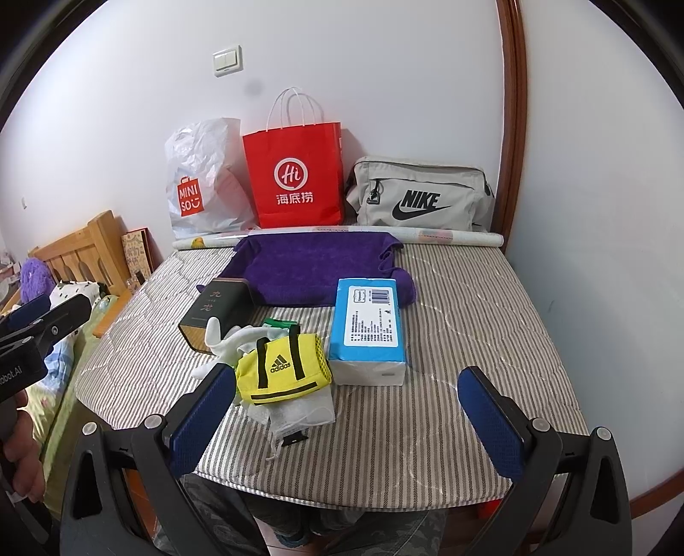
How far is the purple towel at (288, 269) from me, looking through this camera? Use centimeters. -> 53.6 centimeters
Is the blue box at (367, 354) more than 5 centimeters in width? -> yes
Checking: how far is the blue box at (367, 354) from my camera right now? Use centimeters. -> 29.4 centimeters
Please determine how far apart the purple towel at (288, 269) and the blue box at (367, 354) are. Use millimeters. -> 304 millimeters
